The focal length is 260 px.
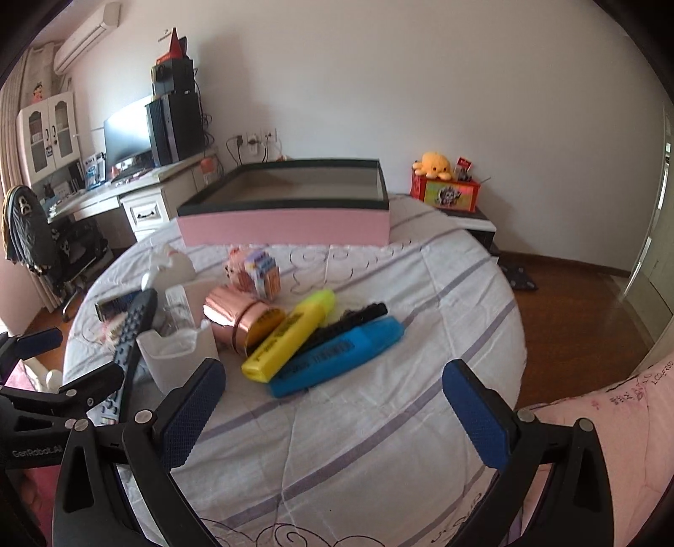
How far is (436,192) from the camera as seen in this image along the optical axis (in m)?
1.12

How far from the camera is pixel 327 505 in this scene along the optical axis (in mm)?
101

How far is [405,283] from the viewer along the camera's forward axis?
0.799 ft

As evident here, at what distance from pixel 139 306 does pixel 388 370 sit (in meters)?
0.21

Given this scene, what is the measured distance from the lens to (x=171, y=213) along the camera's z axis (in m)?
0.97

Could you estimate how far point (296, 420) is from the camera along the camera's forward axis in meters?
0.14

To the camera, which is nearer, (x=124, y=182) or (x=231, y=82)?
(x=124, y=182)

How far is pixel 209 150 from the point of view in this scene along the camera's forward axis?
118.5 cm

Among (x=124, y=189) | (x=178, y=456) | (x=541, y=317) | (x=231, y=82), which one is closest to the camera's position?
(x=178, y=456)

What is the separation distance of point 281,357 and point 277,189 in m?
0.40

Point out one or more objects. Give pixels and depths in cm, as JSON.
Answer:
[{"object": "white desk", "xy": [127, 197], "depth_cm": 88.3}, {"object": "pink open box", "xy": [287, 225], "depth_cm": 29.7}, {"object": "yellow highlighter", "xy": [291, 334], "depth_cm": 17.0}, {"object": "pink block toy", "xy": [255, 273], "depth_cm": 21.0}, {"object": "blue highlighter", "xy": [337, 357], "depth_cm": 16.7}, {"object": "black comb", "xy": [350, 322], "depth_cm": 18.9}]

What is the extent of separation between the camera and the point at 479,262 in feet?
0.88

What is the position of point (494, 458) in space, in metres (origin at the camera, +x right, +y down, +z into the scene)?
(0.050, 0.053, 0.056)

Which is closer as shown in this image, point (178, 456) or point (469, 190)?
point (178, 456)

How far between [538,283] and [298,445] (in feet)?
6.03

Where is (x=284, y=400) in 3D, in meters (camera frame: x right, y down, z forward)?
(-0.031, 0.073, 0.155)

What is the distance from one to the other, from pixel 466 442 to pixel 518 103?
1.66 meters

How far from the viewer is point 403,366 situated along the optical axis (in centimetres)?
17.1
